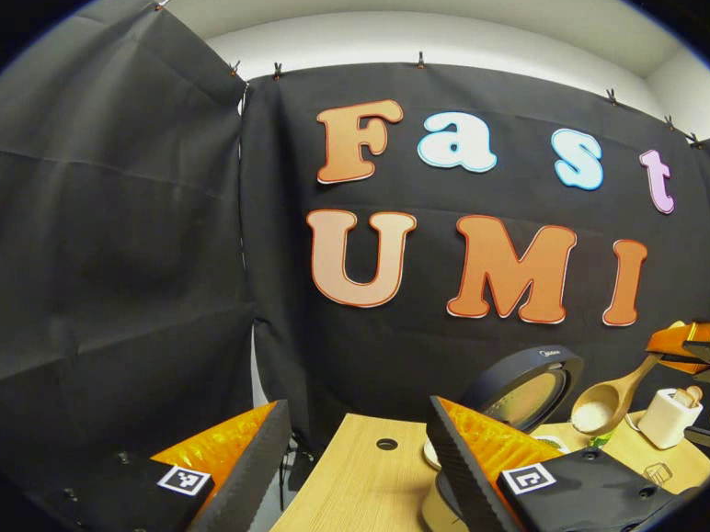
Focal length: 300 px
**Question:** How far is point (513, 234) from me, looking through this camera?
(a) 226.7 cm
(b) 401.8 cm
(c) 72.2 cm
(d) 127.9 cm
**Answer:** c

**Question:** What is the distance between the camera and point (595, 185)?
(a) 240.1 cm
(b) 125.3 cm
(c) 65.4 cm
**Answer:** c

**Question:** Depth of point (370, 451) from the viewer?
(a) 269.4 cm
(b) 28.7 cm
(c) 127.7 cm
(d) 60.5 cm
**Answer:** d

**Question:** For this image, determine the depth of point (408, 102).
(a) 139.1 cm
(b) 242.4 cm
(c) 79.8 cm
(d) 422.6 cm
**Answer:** c

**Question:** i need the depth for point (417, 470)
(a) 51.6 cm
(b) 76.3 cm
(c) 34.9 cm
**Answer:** a

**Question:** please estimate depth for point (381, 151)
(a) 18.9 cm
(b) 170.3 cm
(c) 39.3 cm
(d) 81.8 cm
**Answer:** d

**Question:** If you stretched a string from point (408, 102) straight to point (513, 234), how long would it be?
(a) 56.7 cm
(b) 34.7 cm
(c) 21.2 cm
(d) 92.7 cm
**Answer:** a

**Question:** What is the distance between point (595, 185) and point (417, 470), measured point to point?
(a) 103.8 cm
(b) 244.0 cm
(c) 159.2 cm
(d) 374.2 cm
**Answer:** a

